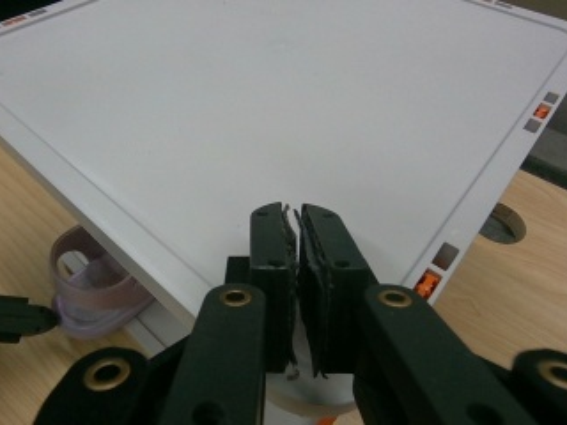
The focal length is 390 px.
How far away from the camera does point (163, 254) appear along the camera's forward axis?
0.111m

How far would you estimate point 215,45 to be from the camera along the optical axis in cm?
19.3

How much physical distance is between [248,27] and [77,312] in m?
0.208

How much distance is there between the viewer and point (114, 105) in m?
0.157

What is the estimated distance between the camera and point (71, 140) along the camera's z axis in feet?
0.465

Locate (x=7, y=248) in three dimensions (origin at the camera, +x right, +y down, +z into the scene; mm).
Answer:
(-226, 30, 299)

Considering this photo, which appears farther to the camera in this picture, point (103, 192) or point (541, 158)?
point (541, 158)

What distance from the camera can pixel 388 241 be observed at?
0.120 metres

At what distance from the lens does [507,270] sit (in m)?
0.322

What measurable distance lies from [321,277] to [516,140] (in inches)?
4.64

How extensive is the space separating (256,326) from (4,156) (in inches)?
16.35

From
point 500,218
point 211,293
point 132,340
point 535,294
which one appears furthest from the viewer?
point 500,218

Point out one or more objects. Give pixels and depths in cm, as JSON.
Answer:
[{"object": "sandal", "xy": [96, 284], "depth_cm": 26.1}, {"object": "top panel", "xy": [238, 114], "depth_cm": 15.8}]

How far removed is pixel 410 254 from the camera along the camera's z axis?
0.386 ft

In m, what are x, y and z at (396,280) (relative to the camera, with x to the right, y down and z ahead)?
(0.031, 0.019, 0.108)

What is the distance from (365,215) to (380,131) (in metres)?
0.045

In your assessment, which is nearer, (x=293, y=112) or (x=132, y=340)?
(x=293, y=112)

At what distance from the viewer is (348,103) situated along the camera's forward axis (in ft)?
0.546
